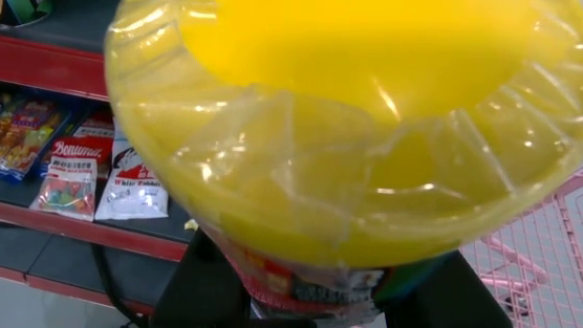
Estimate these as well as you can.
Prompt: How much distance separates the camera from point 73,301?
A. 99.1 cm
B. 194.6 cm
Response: A

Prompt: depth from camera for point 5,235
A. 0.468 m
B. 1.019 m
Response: B

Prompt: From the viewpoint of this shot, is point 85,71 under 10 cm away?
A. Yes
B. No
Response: B

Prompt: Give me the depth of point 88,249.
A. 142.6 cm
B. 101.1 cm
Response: B

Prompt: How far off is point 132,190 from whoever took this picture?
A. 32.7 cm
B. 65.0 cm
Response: B

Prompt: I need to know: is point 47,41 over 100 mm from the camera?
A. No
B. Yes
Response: B

